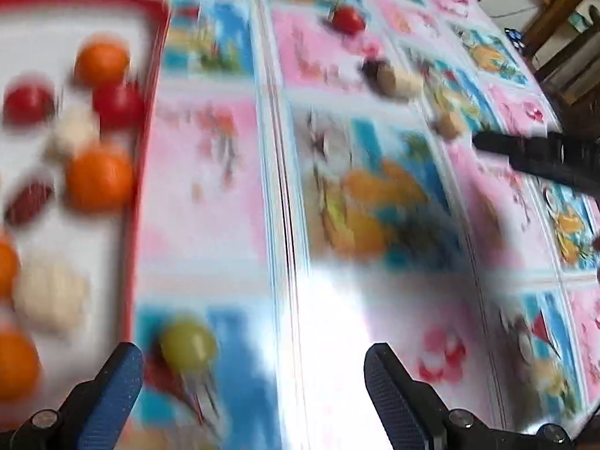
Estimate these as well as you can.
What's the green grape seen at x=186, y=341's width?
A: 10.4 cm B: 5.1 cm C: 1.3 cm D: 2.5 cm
D: 2.5 cm
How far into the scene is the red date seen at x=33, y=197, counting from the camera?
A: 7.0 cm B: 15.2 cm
B: 15.2 cm
